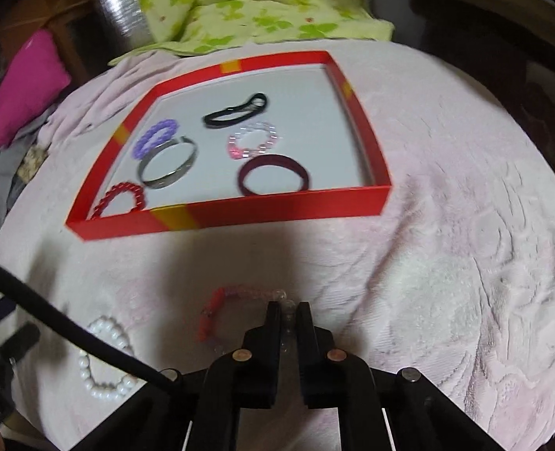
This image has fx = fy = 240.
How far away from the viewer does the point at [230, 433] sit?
1.7 inches

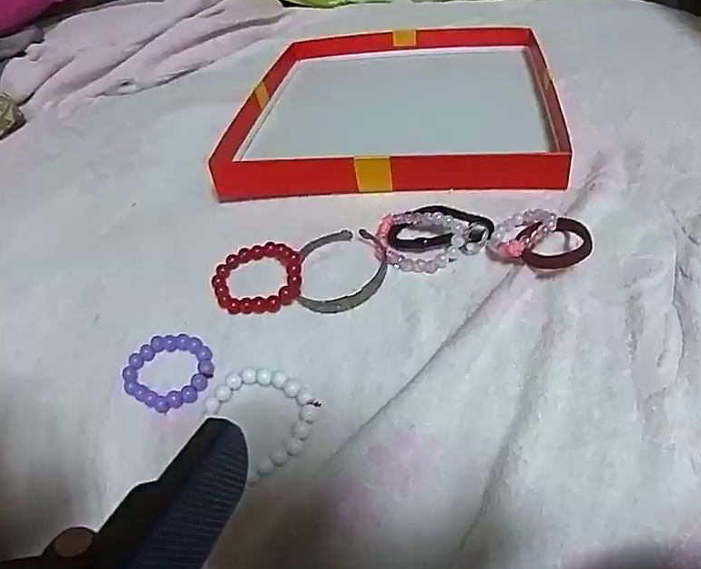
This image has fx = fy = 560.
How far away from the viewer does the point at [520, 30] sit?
21.3 inches

